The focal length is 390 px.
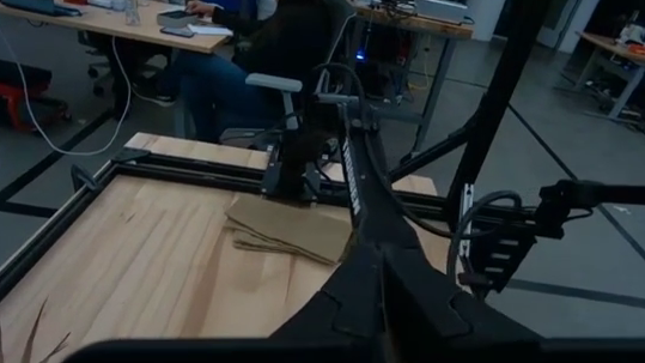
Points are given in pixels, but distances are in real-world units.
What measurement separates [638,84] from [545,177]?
3161 millimetres

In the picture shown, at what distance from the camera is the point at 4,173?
2.103 m

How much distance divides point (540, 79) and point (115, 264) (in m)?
6.745

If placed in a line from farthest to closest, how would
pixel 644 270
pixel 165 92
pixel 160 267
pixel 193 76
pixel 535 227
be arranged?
1. pixel 644 270
2. pixel 165 92
3. pixel 193 76
4. pixel 535 227
5. pixel 160 267

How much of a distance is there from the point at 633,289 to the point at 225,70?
2668 millimetres

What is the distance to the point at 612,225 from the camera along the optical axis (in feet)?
9.184

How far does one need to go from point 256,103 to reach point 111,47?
988 millimetres

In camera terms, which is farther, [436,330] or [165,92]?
[165,92]

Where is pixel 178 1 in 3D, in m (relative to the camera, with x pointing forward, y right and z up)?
(2.635, -0.940, 1.179)

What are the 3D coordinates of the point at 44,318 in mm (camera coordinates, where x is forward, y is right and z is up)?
(536, -377, -186)

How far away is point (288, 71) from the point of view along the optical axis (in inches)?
74.85

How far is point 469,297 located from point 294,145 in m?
0.699

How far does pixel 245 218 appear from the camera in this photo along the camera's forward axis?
2.483 ft

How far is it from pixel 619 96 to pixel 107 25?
5.976 meters

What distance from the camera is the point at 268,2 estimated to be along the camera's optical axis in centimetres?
347.0

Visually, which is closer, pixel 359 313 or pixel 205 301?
pixel 359 313

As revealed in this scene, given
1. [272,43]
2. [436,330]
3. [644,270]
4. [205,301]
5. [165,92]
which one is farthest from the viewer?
[644,270]

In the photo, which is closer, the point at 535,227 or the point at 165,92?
the point at 535,227

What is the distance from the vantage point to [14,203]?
6.326 feet

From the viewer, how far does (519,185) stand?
3113 millimetres

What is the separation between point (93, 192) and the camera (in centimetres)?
75.9

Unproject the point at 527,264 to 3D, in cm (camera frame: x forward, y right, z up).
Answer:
(226.5, 124.7, -50.3)

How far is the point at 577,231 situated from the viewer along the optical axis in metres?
2.658
